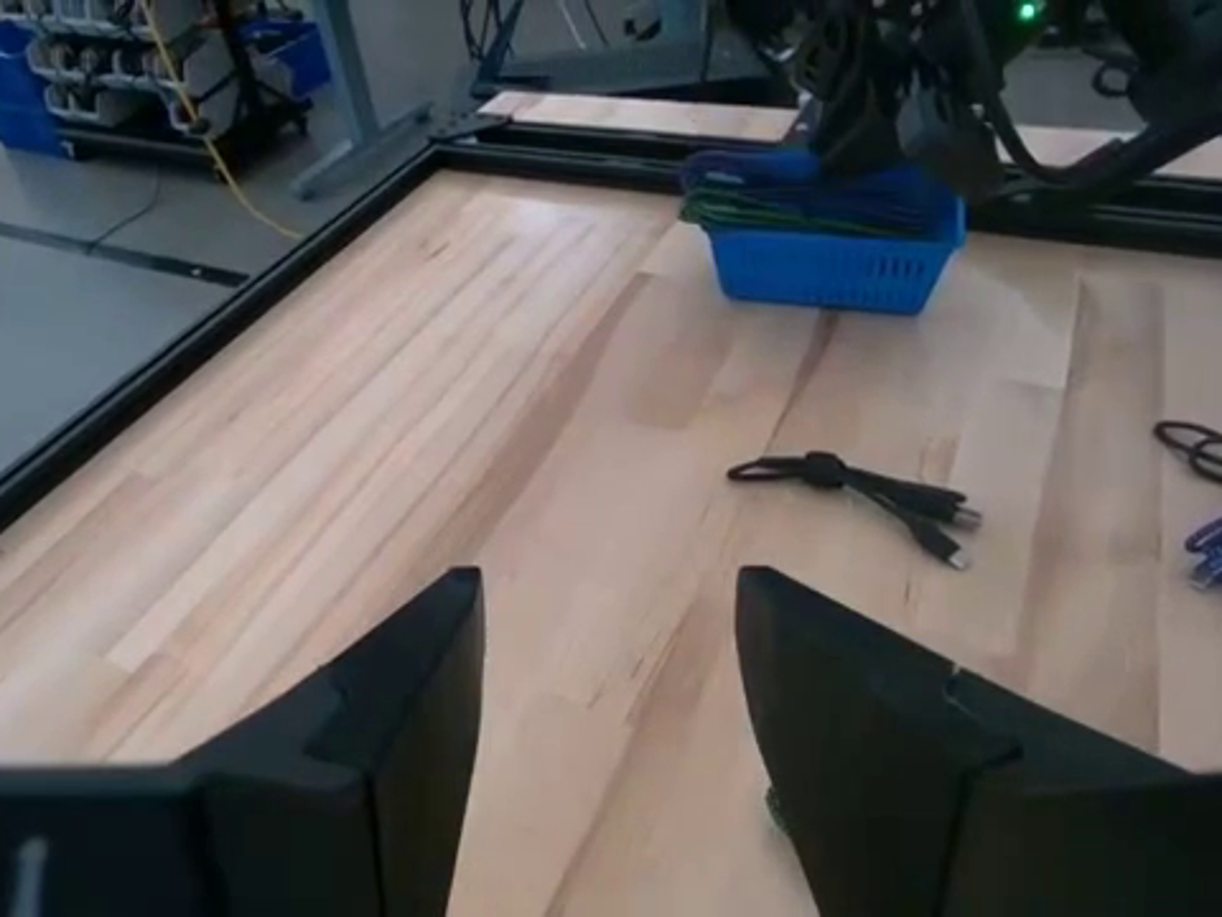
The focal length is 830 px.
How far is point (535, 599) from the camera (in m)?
0.394
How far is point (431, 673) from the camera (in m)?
0.074
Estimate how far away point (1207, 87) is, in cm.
34.8
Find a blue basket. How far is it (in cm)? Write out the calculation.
Pixel: (803, 268)
Edge pixels: (721, 285), (953, 252)
Span in the image = √((953 - 721)² + (285 - 252)²) = 234 px
True span ≈ 13.8 cm
Distance from the camera = focal length · true span / span in the image = 830 · 13.8 / 234 = 48.9 cm
